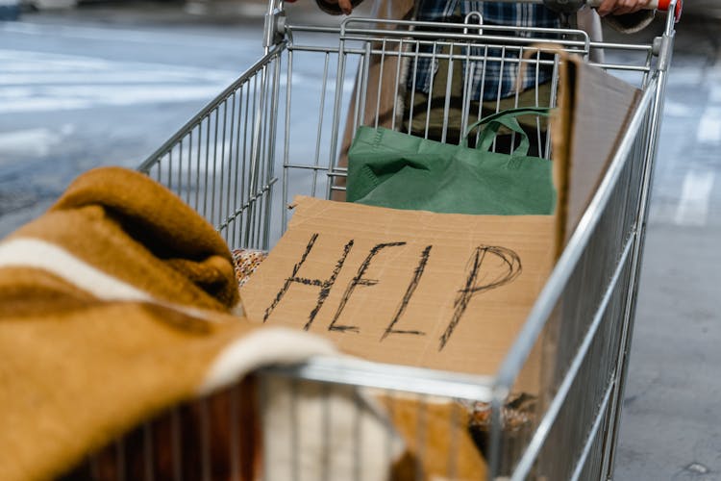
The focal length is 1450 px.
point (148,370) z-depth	154 cm
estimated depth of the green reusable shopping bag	248 cm
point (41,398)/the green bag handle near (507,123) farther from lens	The green bag handle near (507,123)
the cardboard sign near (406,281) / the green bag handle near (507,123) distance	40 cm
